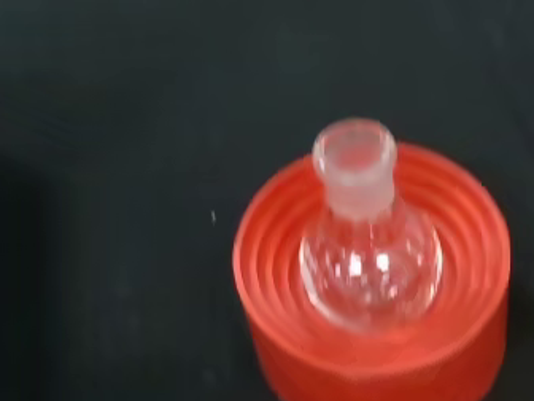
> Would the bulb make it through a 0.06 m-wide passage? (Y/N)
Y.
> how long is the thing, the bulb
I need it in meters.
0.072 m.
> How far into the scene is the bulb, counting from the camera in meters?
0.328 m.
